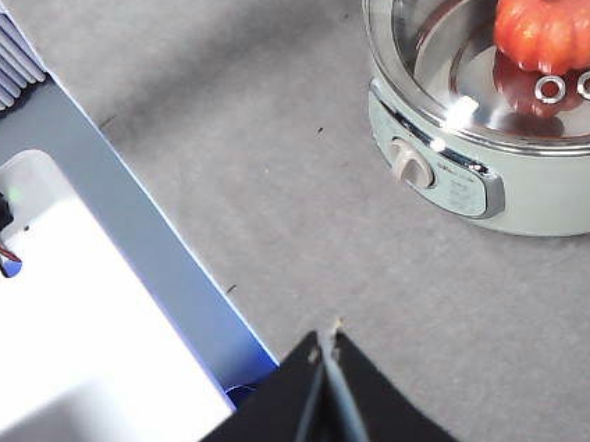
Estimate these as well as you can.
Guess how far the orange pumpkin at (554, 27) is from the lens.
Approximately 16.2 in.
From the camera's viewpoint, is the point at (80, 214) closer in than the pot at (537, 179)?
No
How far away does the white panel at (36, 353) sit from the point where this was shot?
21.0 in.
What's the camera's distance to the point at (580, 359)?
16.5 in, roughly.
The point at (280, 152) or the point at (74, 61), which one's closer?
The point at (280, 152).
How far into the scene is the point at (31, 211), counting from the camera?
It's roughly 23.6 in from the lens.
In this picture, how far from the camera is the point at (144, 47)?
Depth: 25.2 in.
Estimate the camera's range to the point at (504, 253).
It's roughly 18.2 in from the lens.
